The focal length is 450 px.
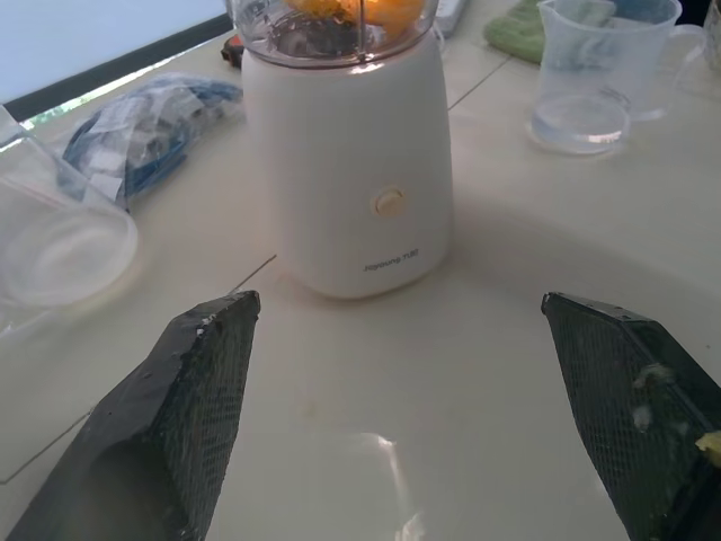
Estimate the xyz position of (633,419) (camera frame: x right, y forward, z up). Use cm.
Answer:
(4.2, 6.7, -2.3)

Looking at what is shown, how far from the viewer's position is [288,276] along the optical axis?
13.27 inches

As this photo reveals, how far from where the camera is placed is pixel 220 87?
18.81 inches

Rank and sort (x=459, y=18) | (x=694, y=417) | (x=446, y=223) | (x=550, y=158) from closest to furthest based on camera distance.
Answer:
(x=694, y=417) → (x=446, y=223) → (x=550, y=158) → (x=459, y=18)

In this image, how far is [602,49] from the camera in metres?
0.36

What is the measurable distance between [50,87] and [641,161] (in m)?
0.77

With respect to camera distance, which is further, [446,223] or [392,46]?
[446,223]

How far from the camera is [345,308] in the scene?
1.028 ft

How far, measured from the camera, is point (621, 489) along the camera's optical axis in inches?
2.76

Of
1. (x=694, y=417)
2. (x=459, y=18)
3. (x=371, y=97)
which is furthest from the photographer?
(x=459, y=18)

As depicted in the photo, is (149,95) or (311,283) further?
(149,95)

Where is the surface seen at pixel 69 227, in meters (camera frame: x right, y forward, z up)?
(-0.233, 0.355, 0.034)

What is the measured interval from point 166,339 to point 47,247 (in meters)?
0.35

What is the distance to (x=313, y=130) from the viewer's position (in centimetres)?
23.2

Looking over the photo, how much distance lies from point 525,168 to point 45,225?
1.330 ft

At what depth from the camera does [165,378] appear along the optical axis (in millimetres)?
61

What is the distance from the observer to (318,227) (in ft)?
0.89

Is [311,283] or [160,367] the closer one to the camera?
[160,367]

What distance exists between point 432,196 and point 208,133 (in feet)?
0.98

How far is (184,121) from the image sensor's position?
0.45 meters

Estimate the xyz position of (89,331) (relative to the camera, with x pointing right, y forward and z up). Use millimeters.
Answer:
(-197, 323, -46)

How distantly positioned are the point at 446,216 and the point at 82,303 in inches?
11.08

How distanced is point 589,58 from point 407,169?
237mm
